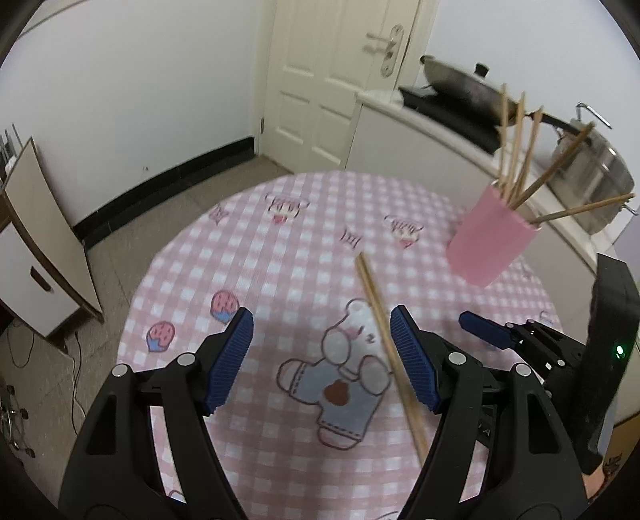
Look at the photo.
Q1. Where along the depth axis is the point at (x=432, y=79), counting from the camera in centimeters? Use a full sentence.
A1. Along the camera's viewing axis, the point at (x=432, y=79) is 47.7 centimeters out.

Q2. Not the pixel distance, the real one: how far is the point at (x=205, y=88) from the point at (x=131, y=235) in centimeters? Reply in plain English.
A2. Straight-line distance, the point at (x=205, y=88) to the point at (x=131, y=235): 90.6 centimeters.

Q3. Find the depth of the point at (x=283, y=43). Give it in centimeters. Use a full sentence.
A3. In this image, the depth of the point at (x=283, y=43) is roughly 101.3 centimeters.

Q4. When you look at this photo, can you tell me which of the two, the point at (x=205, y=88) or the point at (x=335, y=60), is positioned farther away from the camera that took it? Use a full sentence.
A4. When the point at (x=205, y=88) and the point at (x=335, y=60) are compared by camera distance, the farther is the point at (x=205, y=88).

Q5. what depth is the point at (x=297, y=426) at
Give it in centimeters. Use a full sentence.
A5. Measured from the camera, the point at (x=297, y=426) is 14.5 centimeters away.

Q6. Looking at this photo, what's the depth of the point at (x=183, y=348) in centimeters? Use a full sentence.
A6. Along the camera's viewing axis, the point at (x=183, y=348) is 16.5 centimeters out.

